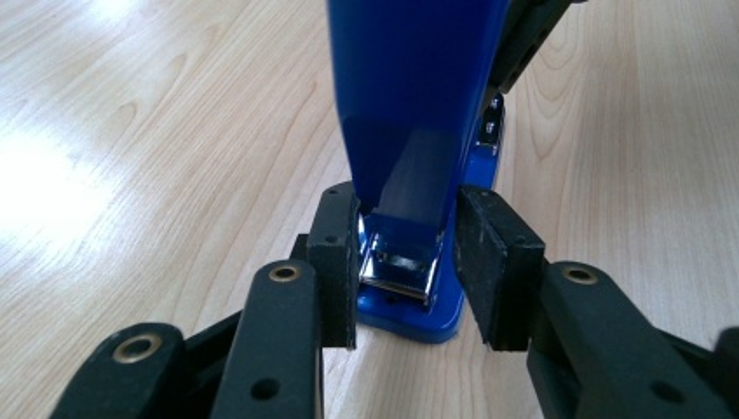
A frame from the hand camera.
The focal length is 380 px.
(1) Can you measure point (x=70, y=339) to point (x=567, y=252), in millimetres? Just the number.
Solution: 192
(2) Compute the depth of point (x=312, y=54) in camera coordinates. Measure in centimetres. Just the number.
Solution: 23.7
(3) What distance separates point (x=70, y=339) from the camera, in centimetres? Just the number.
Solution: 13.6
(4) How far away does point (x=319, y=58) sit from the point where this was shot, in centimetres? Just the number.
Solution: 23.5
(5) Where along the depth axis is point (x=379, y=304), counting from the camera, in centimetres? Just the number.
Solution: 12.7
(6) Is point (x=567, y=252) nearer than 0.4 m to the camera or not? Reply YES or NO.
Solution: YES
